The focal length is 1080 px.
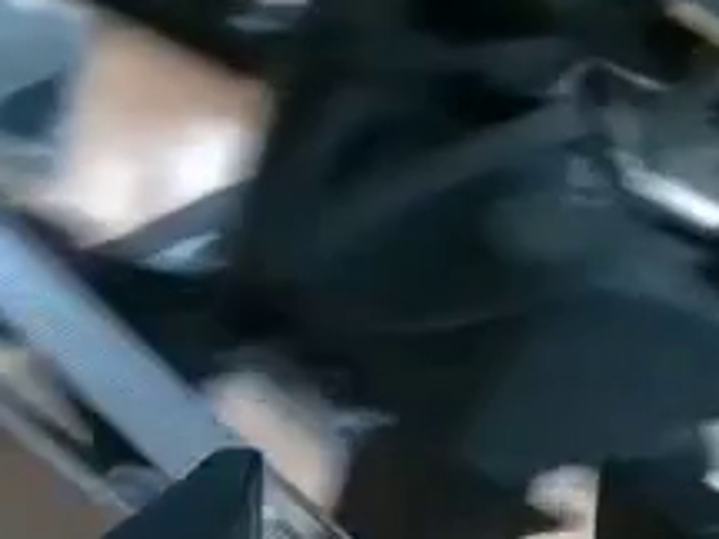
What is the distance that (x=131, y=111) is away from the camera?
38.5 cm

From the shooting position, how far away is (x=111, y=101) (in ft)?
1.25

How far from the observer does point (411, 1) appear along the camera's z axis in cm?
14.5

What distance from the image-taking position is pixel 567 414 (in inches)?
5.73

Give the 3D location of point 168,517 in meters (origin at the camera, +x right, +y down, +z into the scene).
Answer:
(-0.016, 0.020, 0.087)

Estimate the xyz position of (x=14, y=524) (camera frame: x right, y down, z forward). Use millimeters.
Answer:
(-73, 54, 225)

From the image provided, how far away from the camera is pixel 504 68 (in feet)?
0.47

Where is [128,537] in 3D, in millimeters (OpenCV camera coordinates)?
(-18, 21, 83)

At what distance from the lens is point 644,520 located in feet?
0.31

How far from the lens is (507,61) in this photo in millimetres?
144

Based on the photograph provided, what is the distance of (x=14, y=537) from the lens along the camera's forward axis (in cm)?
22.3

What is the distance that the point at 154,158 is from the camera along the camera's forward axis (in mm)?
368
